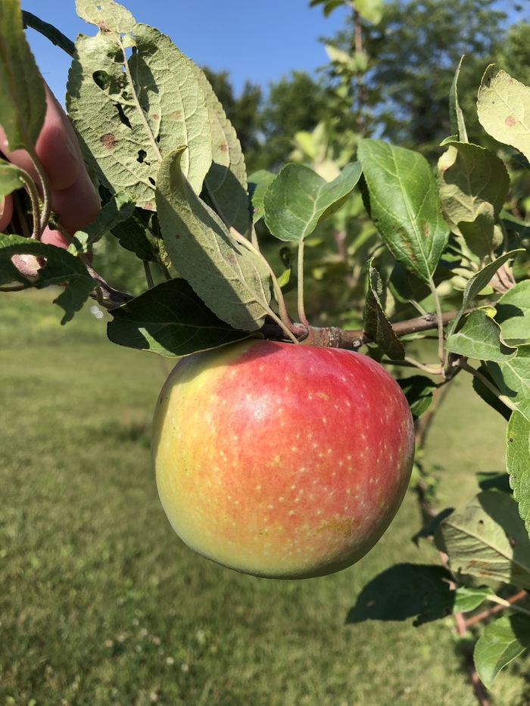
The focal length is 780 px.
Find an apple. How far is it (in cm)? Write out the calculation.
Location: (282, 455)
Edges: (152, 446), (411, 466)
Apparent size = √((411 - 152)² + (466 - 446)²) = 260 px
Actual size ≈ 7.9 cm
Distance from the camera = focal length · actual size / apparent size = 780 · 7.9 / 260 = 23.7 cm
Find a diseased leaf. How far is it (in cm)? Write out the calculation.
Location: (136, 106)
Edges: (97, 1), (153, 209)
Apparent size = √((153 - 97)² + (209 - 1)²) = 215 px
Actual size ≈ 6.6 cm
Distance from the camera = focal length · actual size / apparent size = 780 · 6.6 / 215 = 23.9 cm
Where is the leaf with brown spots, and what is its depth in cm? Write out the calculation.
Location: (210, 253)
Edges: (158, 171), (260, 327)
Apparent size = √((260 - 158)² + (327 - 171)²) = 186 px
Actual size ≈ 5.4 cm
Distance from the camera = focal length · actual size / apparent size = 780 · 5.4 / 186 = 22.6 cm
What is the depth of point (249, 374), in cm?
23.6
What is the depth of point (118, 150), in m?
0.238
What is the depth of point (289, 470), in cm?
23.0
